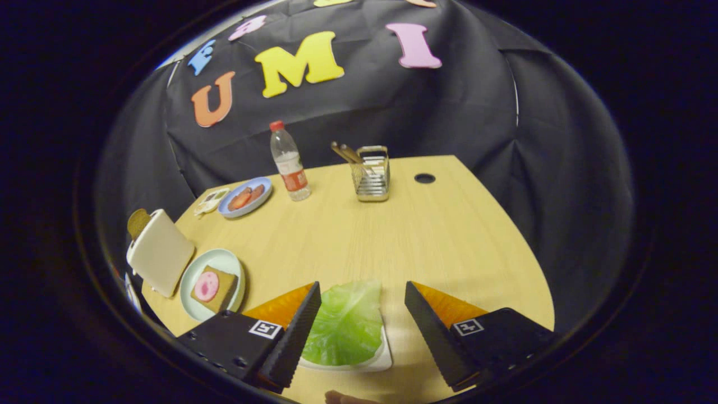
Find the distance between the point at (474, 218) and the camera.
a: 53cm
b: 30cm
b
Depth check: is the pale green lettuce leaf located at (346, 322) in front of the point at (465, 257) from the camera's point of view?
a: Yes
b: No
a
What's the range from the camera to the point at (490, 181)?
a: 8cm
b: 17cm
c: 33cm
d: 66cm
d
